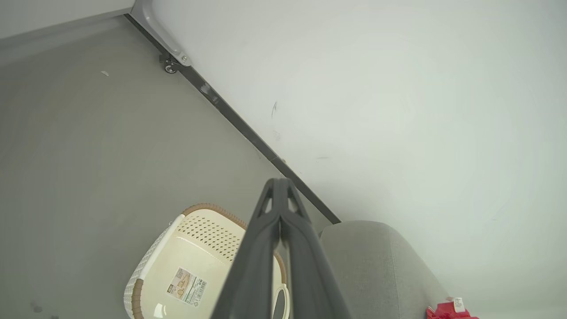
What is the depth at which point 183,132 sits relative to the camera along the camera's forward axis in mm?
678

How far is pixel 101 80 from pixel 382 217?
1.151m

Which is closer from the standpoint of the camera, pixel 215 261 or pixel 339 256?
pixel 215 261

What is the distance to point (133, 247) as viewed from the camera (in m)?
0.458

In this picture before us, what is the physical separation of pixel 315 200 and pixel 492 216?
0.741m

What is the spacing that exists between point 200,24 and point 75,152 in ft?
1.665

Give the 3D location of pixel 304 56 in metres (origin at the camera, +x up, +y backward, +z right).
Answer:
(0.349, -0.660, 0.061)

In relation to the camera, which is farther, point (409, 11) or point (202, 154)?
point (202, 154)

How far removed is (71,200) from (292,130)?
0.658m

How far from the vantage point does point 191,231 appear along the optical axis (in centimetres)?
53.6

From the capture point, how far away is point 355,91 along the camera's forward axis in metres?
0.689

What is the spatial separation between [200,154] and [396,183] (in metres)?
0.754

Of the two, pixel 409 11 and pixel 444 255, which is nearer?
pixel 409 11

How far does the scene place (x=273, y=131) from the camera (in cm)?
85.5

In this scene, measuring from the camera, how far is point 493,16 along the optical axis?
49.3cm

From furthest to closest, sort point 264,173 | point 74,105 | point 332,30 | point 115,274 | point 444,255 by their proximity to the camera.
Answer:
1. point 444,255
2. point 264,173
3. point 332,30
4. point 74,105
5. point 115,274

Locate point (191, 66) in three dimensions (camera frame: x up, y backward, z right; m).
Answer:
(0.367, -0.751, -0.330)

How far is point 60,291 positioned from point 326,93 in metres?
0.799

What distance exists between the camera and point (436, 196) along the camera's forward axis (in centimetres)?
86.6

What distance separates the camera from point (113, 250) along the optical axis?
431 millimetres

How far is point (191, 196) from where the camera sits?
2.021 feet

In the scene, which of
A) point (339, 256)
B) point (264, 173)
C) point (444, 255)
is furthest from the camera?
point (444, 255)

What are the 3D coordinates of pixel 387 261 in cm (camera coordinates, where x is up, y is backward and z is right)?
(-25.8, -59.8, 28.9)
